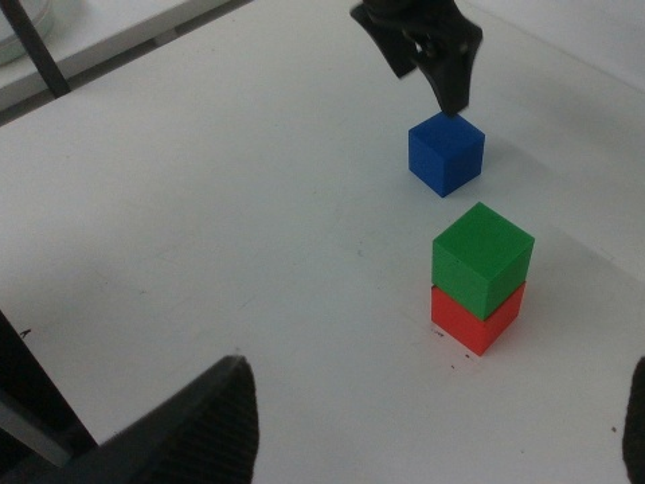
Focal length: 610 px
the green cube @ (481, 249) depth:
403 mm
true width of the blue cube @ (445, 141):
73 mm
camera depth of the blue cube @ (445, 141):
550 mm
